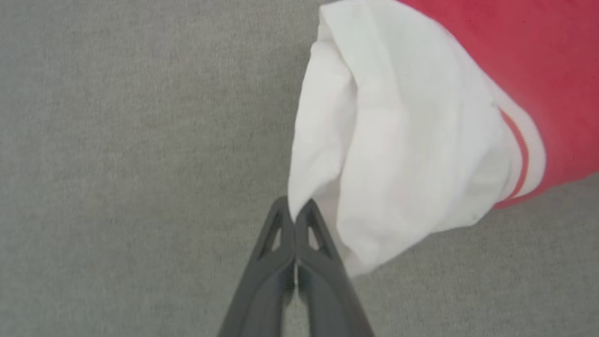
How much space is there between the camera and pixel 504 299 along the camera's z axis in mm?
201

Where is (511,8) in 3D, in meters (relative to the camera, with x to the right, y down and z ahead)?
(0.134, -0.101, 0.201)

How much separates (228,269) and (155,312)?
0.054 meters

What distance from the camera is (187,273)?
0.212m

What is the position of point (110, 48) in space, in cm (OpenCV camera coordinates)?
(-14.4, -9.2, 24.6)

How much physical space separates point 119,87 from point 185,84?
0.167 ft

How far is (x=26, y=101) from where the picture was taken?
24.6cm

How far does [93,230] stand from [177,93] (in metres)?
0.108

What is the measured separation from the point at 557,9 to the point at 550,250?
15.2 cm

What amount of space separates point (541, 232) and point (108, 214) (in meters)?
0.277

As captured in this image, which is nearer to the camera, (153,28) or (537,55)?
(537,55)

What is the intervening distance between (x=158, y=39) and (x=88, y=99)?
0.067 meters

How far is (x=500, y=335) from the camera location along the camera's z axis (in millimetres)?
201

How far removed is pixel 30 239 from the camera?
0.740ft

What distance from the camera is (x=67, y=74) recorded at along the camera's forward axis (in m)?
0.246

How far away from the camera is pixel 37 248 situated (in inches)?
8.82

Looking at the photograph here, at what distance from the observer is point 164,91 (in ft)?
0.765

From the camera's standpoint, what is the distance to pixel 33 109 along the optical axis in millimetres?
244

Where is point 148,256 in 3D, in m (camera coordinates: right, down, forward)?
(-0.097, 0.056, 0.215)
